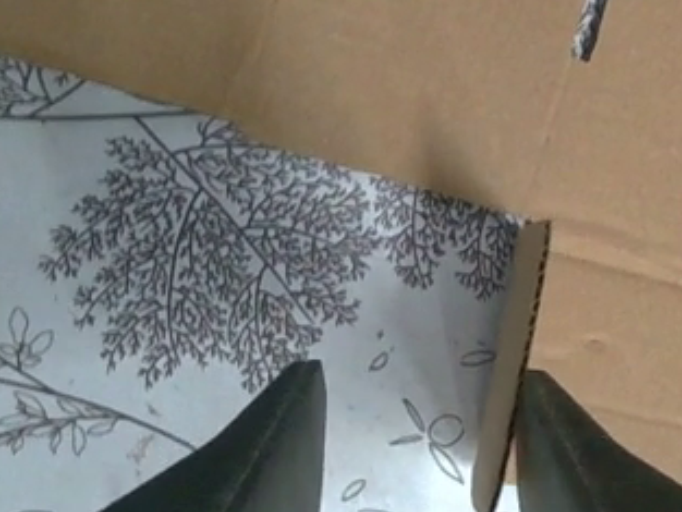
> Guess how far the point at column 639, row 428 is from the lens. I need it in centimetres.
18.2 centimetres
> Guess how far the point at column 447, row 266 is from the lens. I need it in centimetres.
16.8 centimetres
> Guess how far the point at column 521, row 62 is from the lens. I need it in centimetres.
16.4 centimetres
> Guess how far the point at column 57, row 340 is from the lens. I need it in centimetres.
15.4 centimetres
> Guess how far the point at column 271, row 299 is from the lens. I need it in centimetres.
16.1 centimetres
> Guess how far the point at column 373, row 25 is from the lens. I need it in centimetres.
15.7 centimetres
